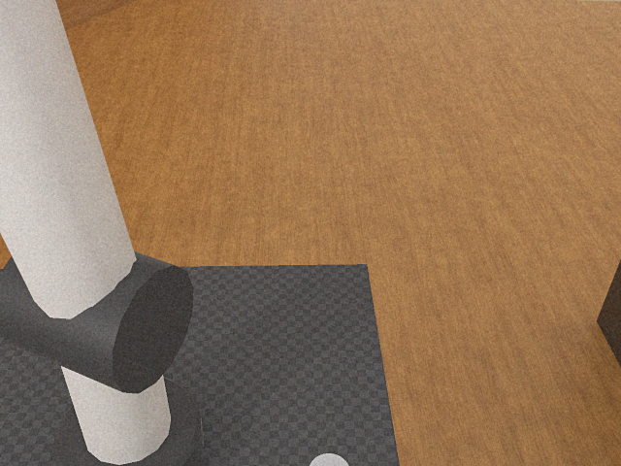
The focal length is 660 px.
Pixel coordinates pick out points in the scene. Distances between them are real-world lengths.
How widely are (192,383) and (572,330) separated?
1596 millimetres

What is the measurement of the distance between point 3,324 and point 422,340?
1.581m

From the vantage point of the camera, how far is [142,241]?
228.0 cm

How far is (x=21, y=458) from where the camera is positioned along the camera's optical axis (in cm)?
59.6

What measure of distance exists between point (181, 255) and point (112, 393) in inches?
68.67

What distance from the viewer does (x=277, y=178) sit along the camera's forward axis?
2608 millimetres

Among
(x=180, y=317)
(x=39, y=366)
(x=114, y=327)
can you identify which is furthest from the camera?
(x=39, y=366)

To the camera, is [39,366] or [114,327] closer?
[114,327]

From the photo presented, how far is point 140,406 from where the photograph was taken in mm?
523

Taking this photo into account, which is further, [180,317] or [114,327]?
[180,317]

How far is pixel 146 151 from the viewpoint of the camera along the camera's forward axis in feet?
9.021

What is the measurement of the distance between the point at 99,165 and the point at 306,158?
7.701 ft

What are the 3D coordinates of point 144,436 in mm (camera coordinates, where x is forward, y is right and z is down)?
(545, -137, 168)

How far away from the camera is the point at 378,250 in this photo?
2.258m

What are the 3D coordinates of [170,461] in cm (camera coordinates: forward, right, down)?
(55.7, -11.8, 19.2)

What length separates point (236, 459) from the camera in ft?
1.965

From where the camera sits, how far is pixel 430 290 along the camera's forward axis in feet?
6.902

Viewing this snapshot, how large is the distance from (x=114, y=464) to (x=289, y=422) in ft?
0.540

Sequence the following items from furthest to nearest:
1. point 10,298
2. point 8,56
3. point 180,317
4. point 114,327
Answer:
point 180,317, point 10,298, point 114,327, point 8,56

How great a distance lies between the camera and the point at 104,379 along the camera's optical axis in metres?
0.453

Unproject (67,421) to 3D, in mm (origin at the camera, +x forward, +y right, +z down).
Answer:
(587, -216, 168)

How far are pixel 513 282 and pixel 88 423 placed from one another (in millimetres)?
1820
